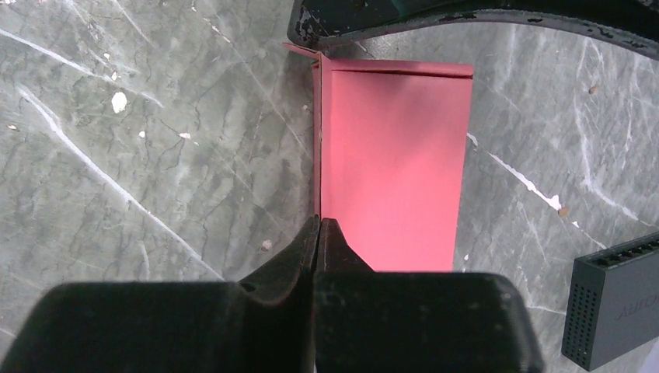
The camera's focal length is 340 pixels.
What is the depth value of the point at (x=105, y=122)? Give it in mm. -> 141
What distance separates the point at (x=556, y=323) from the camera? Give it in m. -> 0.304
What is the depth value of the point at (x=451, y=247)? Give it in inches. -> 7.5
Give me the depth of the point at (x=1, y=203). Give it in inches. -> 5.3
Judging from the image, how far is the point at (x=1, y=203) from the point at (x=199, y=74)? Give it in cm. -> 9.4
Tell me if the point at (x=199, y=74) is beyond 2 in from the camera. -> yes
